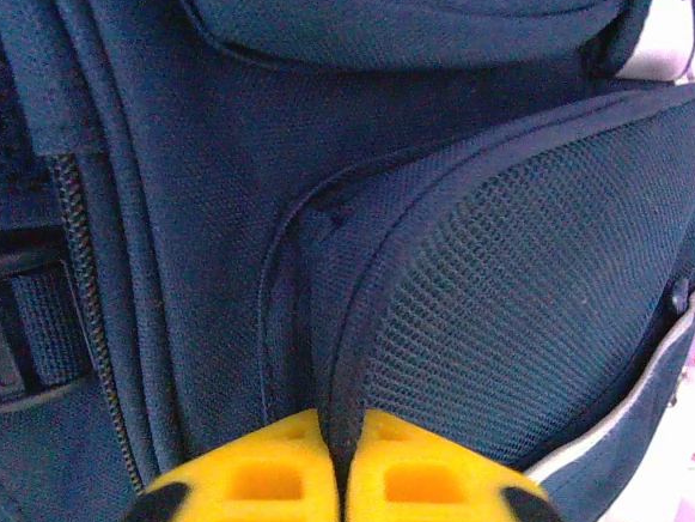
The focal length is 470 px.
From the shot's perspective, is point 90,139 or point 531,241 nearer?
point 90,139

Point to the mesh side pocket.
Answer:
(517,285)

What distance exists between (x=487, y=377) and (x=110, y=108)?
10.4 centimetres

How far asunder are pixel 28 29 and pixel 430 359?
9.5 centimetres

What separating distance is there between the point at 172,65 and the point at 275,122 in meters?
0.03

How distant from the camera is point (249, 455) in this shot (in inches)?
2.83

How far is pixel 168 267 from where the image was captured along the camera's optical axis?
3.67 inches

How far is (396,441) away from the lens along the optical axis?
0.08 meters

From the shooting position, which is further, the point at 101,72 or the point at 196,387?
the point at 196,387

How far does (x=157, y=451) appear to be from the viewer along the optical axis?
0.10 metres

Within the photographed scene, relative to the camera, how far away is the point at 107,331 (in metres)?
0.10

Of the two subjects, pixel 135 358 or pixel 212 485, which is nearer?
pixel 212 485

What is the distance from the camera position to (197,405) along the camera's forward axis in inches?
4.01

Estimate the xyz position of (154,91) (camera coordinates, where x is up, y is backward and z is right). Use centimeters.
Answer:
(3.1, -8.4, -3.5)

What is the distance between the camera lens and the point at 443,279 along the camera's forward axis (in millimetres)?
96

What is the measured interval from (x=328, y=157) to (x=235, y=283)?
0.122ft

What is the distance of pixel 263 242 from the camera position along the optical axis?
0.11 m

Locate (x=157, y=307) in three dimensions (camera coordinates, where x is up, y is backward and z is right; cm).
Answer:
(-0.9, -9.6, -3.9)
